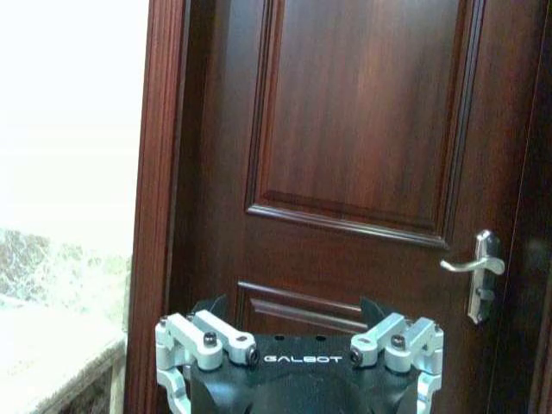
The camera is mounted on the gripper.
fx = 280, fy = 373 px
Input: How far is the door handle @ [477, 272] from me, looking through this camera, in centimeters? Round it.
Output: 56 centimeters
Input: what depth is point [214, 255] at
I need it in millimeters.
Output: 629 millimeters
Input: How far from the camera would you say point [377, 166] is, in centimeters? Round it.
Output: 59 centimeters
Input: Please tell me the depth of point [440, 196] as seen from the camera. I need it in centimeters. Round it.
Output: 58 centimeters
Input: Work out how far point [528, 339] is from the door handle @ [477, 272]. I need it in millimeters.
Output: 111 millimeters
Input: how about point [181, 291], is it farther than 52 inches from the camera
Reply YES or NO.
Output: NO
